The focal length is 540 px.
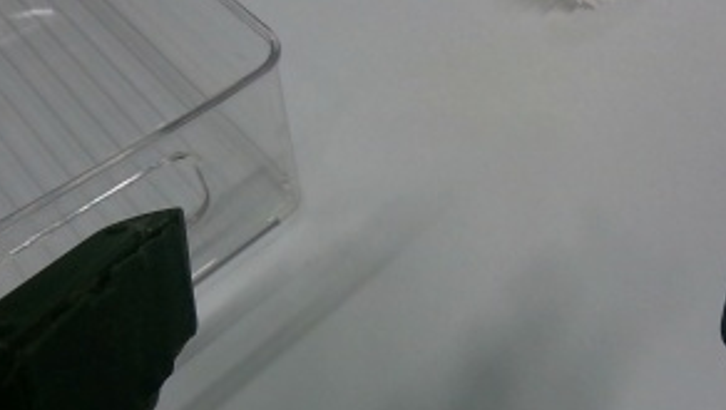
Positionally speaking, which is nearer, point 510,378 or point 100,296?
point 100,296

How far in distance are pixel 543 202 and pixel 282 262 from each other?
10.3 centimetres

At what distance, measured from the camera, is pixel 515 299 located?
188 millimetres

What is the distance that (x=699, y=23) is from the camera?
0.263 meters

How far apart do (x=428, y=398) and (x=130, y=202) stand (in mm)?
127

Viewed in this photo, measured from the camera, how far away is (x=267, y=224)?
201 mm

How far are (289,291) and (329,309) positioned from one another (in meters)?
0.015

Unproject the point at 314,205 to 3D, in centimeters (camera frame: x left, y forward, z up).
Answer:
(1.8, 20.8, 0.0)

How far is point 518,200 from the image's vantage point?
0.209 m

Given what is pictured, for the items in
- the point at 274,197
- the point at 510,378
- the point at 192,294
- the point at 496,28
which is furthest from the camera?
the point at 496,28

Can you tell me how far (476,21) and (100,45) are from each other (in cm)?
17.4

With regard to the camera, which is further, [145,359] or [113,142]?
[113,142]

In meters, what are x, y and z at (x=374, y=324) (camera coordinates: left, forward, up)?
(-0.004, 0.184, -0.041)

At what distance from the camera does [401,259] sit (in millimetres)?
196

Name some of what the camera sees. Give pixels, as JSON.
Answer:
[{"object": "clear tray", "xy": [68, 75]}]

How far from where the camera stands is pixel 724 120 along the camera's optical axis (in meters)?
0.230

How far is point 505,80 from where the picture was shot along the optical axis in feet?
0.792

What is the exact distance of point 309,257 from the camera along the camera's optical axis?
0.645 ft
